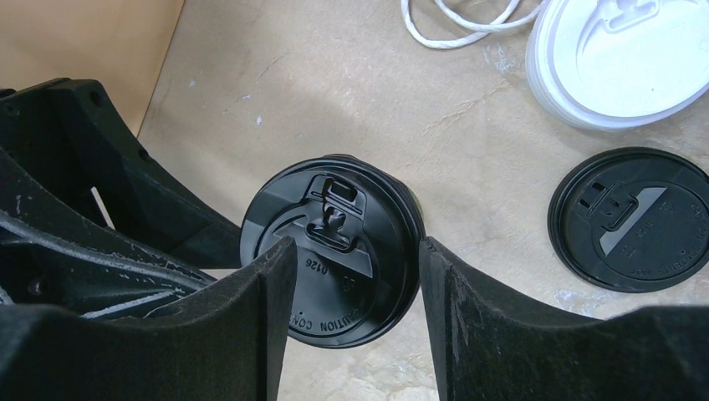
What's the distance to the spot at pixel column 505, row 348 from the camera position?
About 2.4 in from the camera.
how far is the spot at pixel column 119, row 236 from the spot at pixel column 533, row 322 in real life
5.9 in or so.
How far away does the spot at pixel column 163, row 175 sit from the point where this was shot?
Looks like 7.2 in.
Is the spot at pixel column 164, row 36 at less than 17 in from the camera? (Y/N)
Y
Compute the depth difference, the spot at pixel column 119, row 236 minus the spot at pixel column 231, row 330.
Just about 2.8 in.
Any idea how far the spot at pixel column 422, row 273 is from the spot at pixel column 505, row 348?
Looks like 3.1 in.
